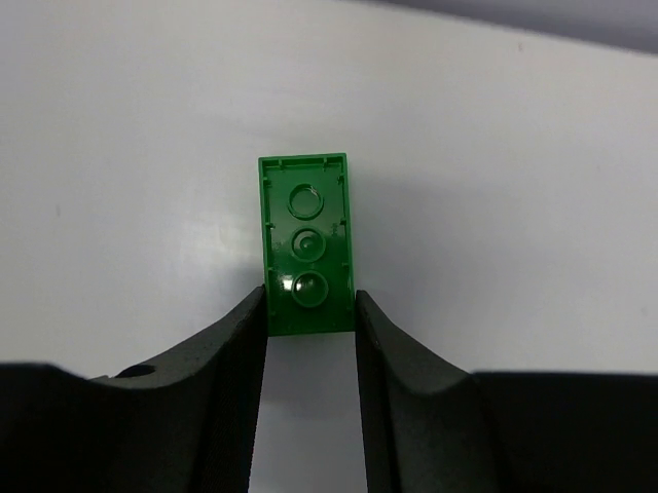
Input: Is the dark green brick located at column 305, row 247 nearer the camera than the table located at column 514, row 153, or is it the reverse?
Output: The dark green brick.
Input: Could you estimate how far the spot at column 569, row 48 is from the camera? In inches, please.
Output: 6.1 inches.
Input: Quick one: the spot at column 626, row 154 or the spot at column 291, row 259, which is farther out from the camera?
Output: The spot at column 626, row 154.
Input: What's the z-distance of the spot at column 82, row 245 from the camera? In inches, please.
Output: 5.8 inches.
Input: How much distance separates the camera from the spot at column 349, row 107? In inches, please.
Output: 5.9 inches.
